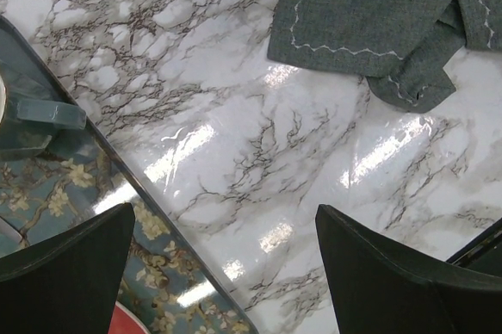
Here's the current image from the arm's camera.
In this wrist-camera shot, is the cloth at <385, 20> to the right or the left of the teal mug at <10, 118>? Answer: right
In the image, should the teal mug at <10, 118> move up or down to reach the cloth at <385, 20>? Answer: up
